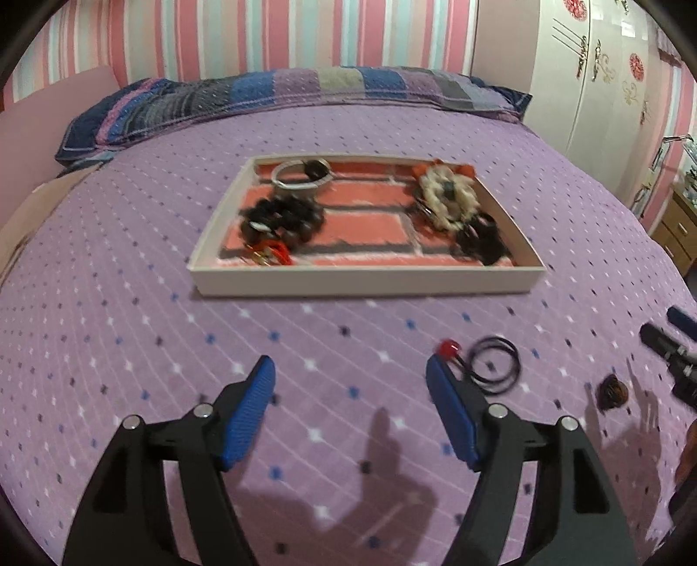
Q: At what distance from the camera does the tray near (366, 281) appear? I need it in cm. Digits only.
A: 21.3
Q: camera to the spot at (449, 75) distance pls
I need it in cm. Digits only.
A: 104.2
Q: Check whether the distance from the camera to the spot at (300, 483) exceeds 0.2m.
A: no
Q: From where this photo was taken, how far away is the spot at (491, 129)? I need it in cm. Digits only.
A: 74.1
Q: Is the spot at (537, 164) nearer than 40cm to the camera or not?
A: no
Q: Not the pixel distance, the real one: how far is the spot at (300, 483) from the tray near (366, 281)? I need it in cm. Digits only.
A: 15.5
